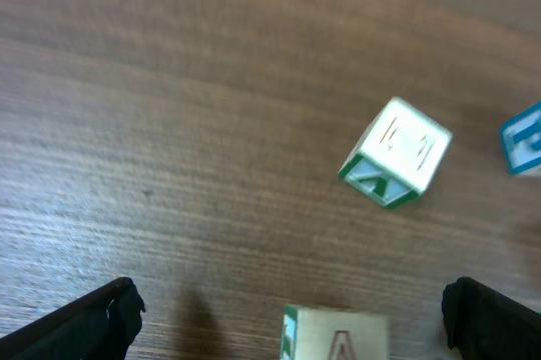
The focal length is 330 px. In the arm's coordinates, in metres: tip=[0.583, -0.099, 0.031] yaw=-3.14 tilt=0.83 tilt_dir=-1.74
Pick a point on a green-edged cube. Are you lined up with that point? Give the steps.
Green-edged cube: at (391, 164)
Where the gripper would land if lowered straight down: (275, 297)
Error right in the picture ~ 0.040 m
Error up in the picture ~ 0.049 m
Picture right, in the arm's axes = (cos(yaw), sin(yaw)) = (cos(-3.14), sin(-3.14)) = (-1.000, -0.002)
Picture up, in the arm's axes = (-sin(yaw), cos(yaw)) = (0.002, -1.000)
Move = error right * picture right + error up * picture up = 0.040 * (-1.000, -0.002) + 0.049 * (0.002, -1.000) = (-0.040, -0.049) m
Target = tip + move = (0.583, -0.099) + (-0.040, -0.049) = (0.543, -0.148) m
Distance to move = sqrt((-0.040)**2 + (-0.049)**2) = 0.063 m
Lined up (within 0.02 m)? 0.063 >= 0.02, so no
